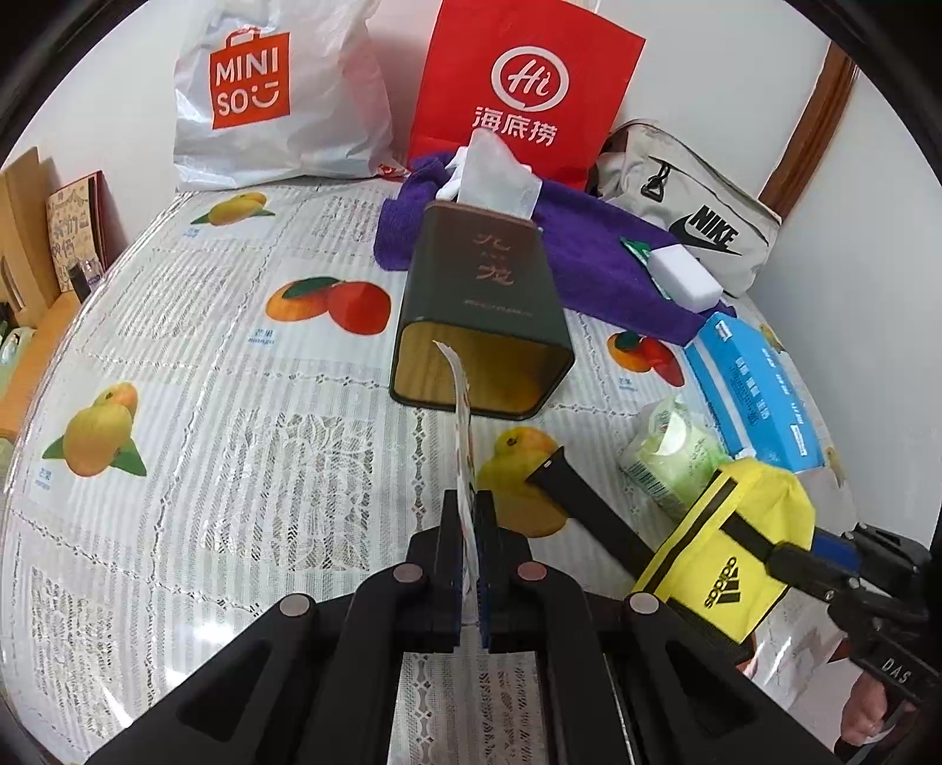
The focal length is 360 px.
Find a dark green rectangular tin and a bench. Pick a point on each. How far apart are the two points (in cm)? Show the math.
Dark green rectangular tin: at (483, 330), depth ≈ 14.6 cm
Bench: at (195, 448), depth ≈ 14.2 cm
Offset in the image plane ≈ 15.1 cm
Depth offset = 14.6 - 14.2 = 0.4 cm
Total distance = √(offset in the image plane² + depth offset²) = √(15.1² + 0.4²) = 15.1 cm
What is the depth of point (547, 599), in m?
0.070
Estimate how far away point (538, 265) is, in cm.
18.4
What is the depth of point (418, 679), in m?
0.116
